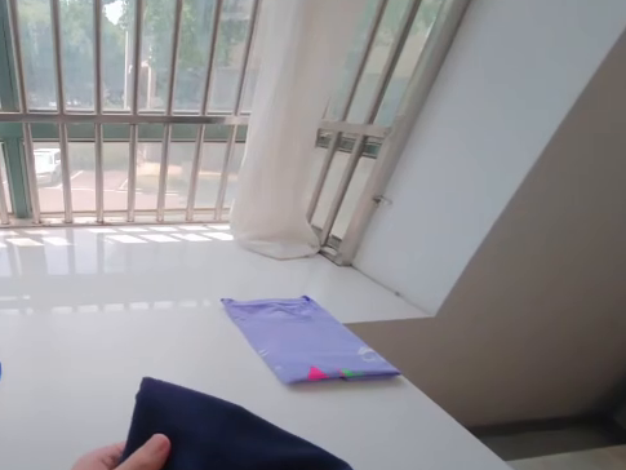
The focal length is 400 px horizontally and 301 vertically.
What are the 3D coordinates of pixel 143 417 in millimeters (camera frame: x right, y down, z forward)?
(-108, 170, 251)

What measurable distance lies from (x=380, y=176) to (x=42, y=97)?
0.88m

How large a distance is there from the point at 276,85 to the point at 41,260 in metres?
0.99

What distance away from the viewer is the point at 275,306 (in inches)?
28.47

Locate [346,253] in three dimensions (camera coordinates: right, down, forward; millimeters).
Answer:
(78, 68, 1189)

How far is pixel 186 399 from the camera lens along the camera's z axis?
27.4 centimetres

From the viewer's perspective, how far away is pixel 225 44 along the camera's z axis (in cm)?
110.6

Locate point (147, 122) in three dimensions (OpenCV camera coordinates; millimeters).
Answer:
(-448, -433, 1109)

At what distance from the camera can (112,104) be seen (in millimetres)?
1020

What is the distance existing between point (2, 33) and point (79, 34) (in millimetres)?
187

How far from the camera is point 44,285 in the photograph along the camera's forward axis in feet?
4.04

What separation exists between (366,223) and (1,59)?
1.07 metres

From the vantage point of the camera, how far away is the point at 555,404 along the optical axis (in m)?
1.51

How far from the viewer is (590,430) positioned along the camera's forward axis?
159.0 centimetres

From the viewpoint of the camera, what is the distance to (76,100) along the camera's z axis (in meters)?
0.96

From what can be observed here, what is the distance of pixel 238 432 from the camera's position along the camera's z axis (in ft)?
0.89
